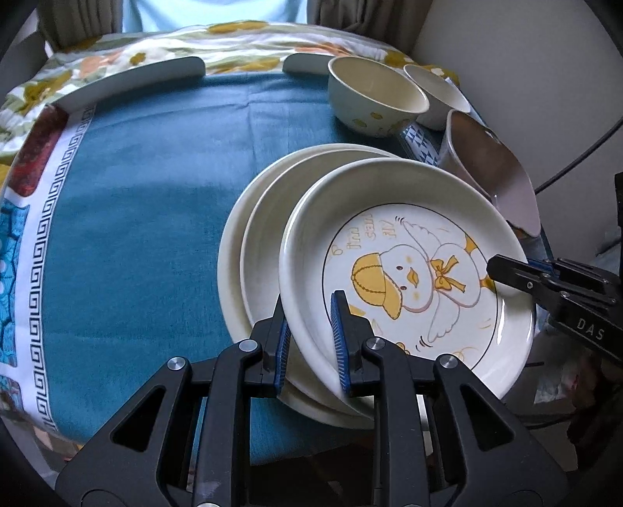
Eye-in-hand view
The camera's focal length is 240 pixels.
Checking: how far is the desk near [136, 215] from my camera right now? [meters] 0.160
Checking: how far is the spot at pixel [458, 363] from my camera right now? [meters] 0.060
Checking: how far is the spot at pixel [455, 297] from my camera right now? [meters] 0.139
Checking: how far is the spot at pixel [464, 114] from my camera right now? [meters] 0.231
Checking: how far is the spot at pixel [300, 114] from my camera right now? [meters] 0.250
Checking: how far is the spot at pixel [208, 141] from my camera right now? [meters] 0.206
